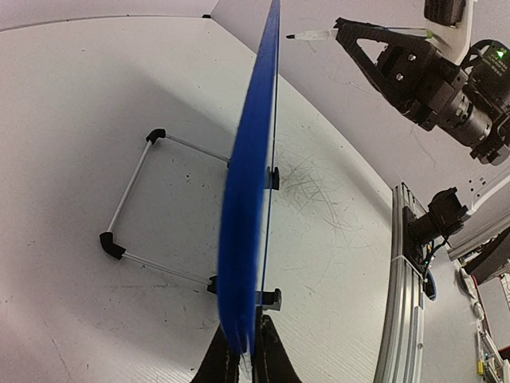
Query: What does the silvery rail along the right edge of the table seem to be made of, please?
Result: Metal, probably aluminium
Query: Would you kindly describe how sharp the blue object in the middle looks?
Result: The blue object looks smooth and somewhat blurred, especially towards its lower end.
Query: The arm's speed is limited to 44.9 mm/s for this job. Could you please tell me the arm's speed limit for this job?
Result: The arm's speed limit for this job is 44.9 mm/s.
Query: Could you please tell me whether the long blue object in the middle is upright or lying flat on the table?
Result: Upright
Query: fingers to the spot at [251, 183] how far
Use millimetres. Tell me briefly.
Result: Something like 69 millimeters.
